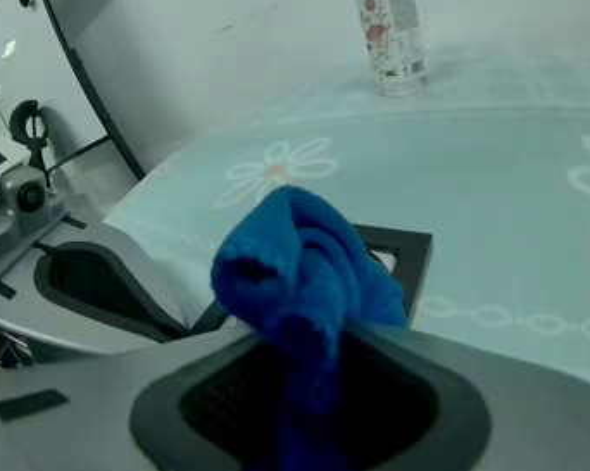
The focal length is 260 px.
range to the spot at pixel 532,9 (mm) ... 345
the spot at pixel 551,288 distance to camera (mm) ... 101
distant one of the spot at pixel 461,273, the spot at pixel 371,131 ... spot at pixel 371,131
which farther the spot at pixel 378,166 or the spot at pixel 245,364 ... spot at pixel 378,166
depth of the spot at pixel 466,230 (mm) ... 148
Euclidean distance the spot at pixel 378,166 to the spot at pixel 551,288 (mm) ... 171
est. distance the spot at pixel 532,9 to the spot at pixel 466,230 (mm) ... 760
